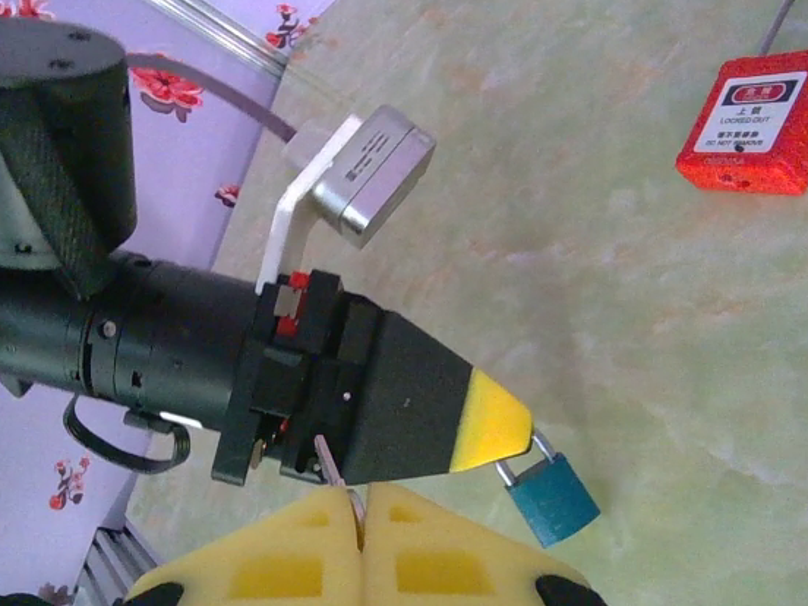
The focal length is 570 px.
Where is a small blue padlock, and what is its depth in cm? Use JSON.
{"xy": [552, 495], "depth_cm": 20.1}
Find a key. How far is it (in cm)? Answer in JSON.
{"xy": [331, 463], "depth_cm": 18.0}
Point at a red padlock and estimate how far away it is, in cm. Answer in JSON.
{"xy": [750, 123], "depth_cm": 19.7}
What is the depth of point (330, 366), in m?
0.183
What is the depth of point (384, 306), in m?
0.383
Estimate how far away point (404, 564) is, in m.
0.068
